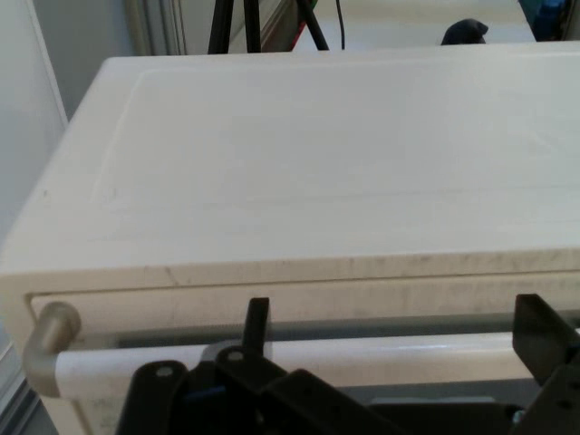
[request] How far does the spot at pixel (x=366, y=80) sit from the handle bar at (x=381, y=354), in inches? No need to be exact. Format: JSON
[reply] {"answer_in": 11}
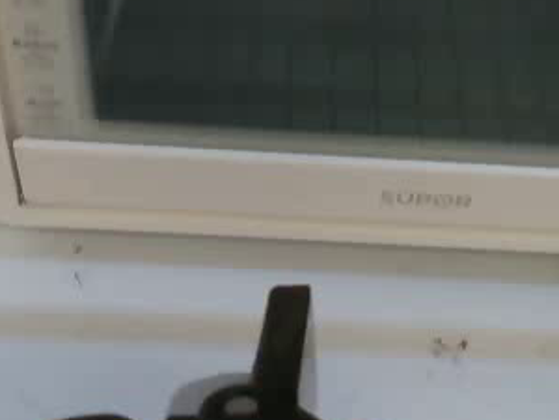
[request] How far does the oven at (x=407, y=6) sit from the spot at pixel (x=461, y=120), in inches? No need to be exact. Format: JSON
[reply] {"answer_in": 2}
